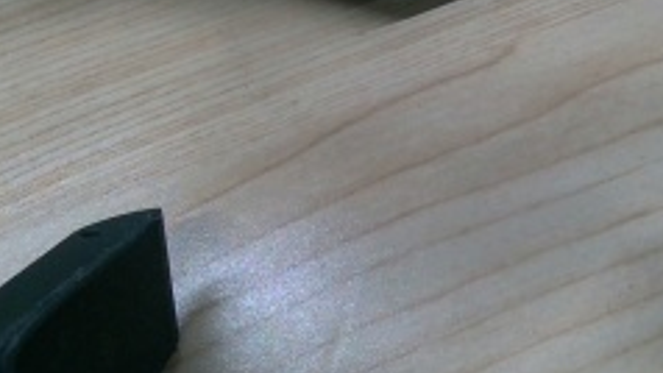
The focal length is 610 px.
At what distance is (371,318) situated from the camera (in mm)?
105

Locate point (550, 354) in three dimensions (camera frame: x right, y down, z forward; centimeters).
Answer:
(3.7, 2.9, 9.9)

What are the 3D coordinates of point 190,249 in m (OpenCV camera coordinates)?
(-0.026, 0.012, 0.115)

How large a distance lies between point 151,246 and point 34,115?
0.212ft

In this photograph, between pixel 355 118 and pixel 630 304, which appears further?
pixel 355 118

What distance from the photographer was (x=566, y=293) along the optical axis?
10.4cm

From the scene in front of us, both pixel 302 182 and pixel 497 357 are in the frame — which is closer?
pixel 497 357

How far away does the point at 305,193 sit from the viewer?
11.9cm

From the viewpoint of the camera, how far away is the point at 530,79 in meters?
0.128

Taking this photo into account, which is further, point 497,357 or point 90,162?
point 90,162

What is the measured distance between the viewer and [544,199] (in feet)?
0.371

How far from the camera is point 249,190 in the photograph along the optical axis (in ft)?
0.393

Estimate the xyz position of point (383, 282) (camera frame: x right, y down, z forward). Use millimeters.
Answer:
(9, 17, 108)

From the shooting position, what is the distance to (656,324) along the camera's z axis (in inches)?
3.91

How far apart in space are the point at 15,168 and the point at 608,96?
123mm

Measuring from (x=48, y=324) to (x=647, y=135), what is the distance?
0.111 m

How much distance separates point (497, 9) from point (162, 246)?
94 mm

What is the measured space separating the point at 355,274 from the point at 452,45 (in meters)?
0.058

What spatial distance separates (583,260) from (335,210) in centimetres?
4.7

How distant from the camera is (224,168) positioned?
12.3 centimetres

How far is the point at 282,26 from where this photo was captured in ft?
0.462
